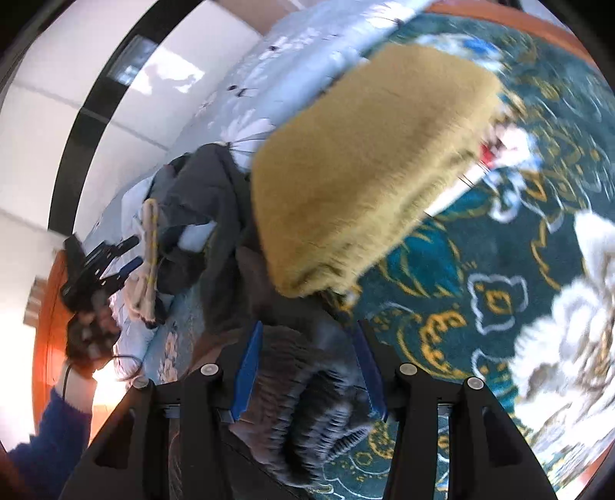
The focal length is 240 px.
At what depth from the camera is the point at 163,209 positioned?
433 millimetres

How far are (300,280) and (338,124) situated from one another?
0.554 ft

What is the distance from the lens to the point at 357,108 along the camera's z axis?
210 mm

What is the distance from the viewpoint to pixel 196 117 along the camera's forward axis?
3.152ft

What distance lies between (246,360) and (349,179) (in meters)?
0.155

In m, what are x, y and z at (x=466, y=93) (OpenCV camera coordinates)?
(0.135, -0.143, 0.125)

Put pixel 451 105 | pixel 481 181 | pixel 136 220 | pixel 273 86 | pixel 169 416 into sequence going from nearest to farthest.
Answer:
1. pixel 169 416
2. pixel 451 105
3. pixel 481 181
4. pixel 273 86
5. pixel 136 220

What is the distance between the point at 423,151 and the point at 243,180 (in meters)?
0.315

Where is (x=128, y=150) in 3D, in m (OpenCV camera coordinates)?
(-1.225, -0.772, 1.132)

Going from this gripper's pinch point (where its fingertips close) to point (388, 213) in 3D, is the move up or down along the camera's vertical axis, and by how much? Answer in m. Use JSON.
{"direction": "up", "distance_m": 0.076}

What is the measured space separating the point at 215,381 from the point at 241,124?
46.3 centimetres

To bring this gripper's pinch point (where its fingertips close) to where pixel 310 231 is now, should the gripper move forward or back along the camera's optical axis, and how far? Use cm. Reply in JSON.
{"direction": "forward", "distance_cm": 5.4}

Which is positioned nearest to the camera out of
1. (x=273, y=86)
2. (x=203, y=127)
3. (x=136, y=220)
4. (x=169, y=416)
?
(x=169, y=416)

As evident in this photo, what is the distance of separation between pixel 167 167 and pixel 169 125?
1.114 m

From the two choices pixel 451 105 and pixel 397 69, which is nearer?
pixel 451 105

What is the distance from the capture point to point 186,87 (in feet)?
3.459

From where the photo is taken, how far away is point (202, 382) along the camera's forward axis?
0.067m

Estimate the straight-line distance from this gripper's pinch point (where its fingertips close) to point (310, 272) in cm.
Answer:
6.7

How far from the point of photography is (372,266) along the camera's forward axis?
231 mm

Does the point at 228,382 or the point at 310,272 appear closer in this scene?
the point at 228,382

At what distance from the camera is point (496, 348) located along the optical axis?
0.138 m

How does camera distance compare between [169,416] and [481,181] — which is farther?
[481,181]

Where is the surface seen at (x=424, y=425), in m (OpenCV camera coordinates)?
(0.033, 0.046, 0.049)

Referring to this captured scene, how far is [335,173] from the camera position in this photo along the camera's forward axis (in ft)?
0.633

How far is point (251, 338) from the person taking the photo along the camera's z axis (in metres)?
0.098

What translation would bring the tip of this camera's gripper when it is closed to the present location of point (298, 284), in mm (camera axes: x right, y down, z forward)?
(-8, -19, 63)

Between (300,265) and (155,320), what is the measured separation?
52.0 centimetres
